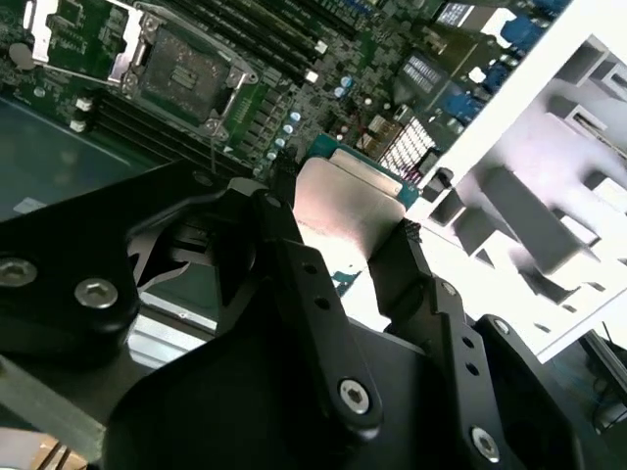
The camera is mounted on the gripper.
- Checking: how far is pixel x=84, y=14 from my camera right now?
[a] 625 mm
[b] 2936 mm
[c] 1354 mm
[d] 288 mm
- [d]
- Which is nearer to us in this shot, pixel x=315, y=320 or pixel x=434, y=245?
[a] pixel x=315, y=320
[b] pixel x=434, y=245
- [a]
- Quick one: depth of pixel x=74, y=251?
[a] 142 mm
[b] 69 mm
- [b]
- If you measured from the camera, would pixel x=113, y=264 or pixel x=604, y=177 be closer?
[a] pixel x=113, y=264
[b] pixel x=604, y=177
- [a]
- Judge whether pixel x=254, y=412 lies more than 20 mm away from the camera.
[a] Yes
[b] No
- [a]
